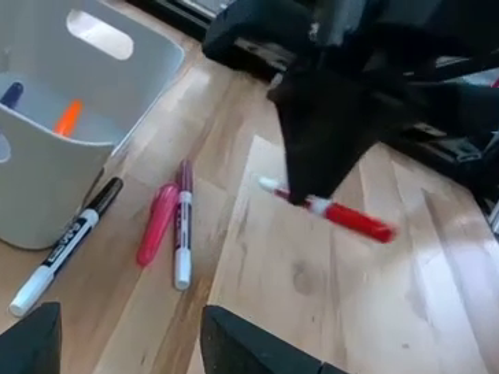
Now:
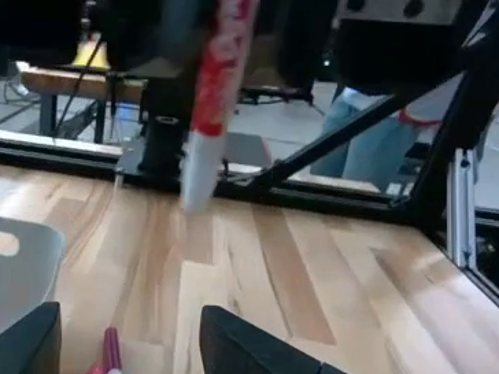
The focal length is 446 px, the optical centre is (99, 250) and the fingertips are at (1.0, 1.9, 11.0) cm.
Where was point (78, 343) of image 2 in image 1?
[153, 164]
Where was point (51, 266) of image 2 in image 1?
[160, 83]
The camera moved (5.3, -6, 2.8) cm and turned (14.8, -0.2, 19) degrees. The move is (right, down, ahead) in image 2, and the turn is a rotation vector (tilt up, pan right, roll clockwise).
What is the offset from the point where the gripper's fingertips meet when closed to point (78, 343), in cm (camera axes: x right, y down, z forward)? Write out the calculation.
In image 1: (153, 164)
Lens distortion: small
Without the rotation = (153, 164) rotated by (-14.8, 0.2, -19) degrees = (142, 265)
Shift in y = 265 - 343 = -78 px
Pixels from centre = 265 - 250 = 15 px
Depth = (focal length · move down - pixels from centre · move ahead) / shift = (446 · (-6) - 15 · 2.8) / (-78) = (-2676 - 42) / (-78) = -2718 / (-78) = 34.8 cm
Right of the camera = (x - centre x) · depth / focal length = (78 - 99) · 34.8 / 446 = -1.6 cm
Down from the camera = (y - centre y) · depth / focal length = (343 - 250) · 34.8 / 446 = 7.3 cm
From the fingertips = (right, down, depth) - fingertips = (-1.6, 7.3, 34.8) - (1.0, 1.9, 11.0) = (-2.6, 5.4, 23.8) cm
Is that point where the fingertips would close? no
